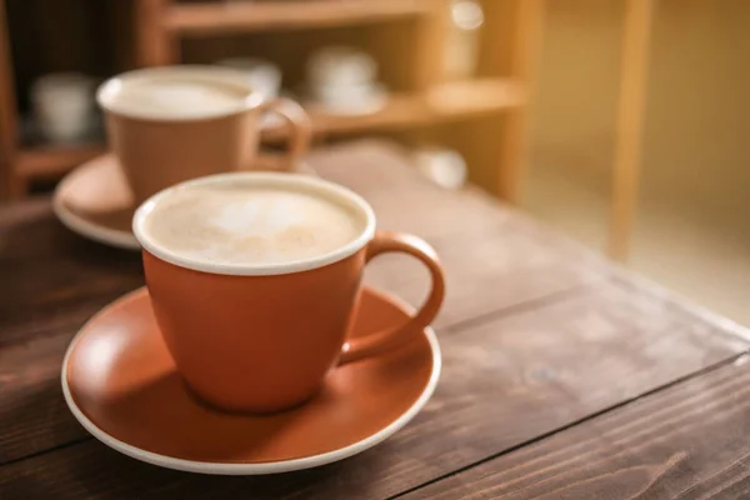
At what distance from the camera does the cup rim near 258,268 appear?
47.7cm.

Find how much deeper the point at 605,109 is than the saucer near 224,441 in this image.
107.9cm.

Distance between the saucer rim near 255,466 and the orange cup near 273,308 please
5.9cm.

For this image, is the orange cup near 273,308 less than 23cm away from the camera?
Nope.

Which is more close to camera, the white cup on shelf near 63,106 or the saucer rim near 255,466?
The saucer rim.

